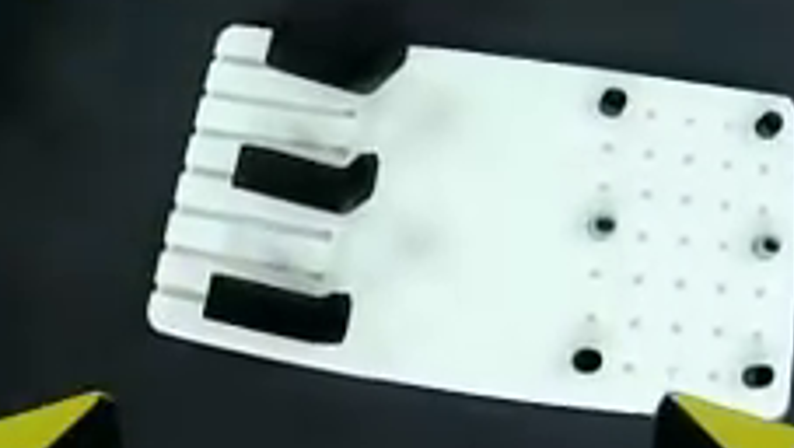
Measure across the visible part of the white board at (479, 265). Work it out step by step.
Real span ~ 15.5 cm
Endpoints: (463, 390), (506, 61)
Span in pixels = sqrt((506 - 463)**2 + (390 - 61)**2) = 332 px
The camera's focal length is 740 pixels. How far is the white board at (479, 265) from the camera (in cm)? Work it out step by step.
Distance from the camera = focal length * real span / span in pixels = 740 * 15.5 / 332 = 34.5 cm
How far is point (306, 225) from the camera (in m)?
0.333
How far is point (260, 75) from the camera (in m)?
0.361
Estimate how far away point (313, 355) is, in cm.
31.3
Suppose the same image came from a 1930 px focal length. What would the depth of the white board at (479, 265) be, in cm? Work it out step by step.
Distance from the camera = focal length * real span / span in pixels = 1930 * 15.5 / 332 = 90.1 cm
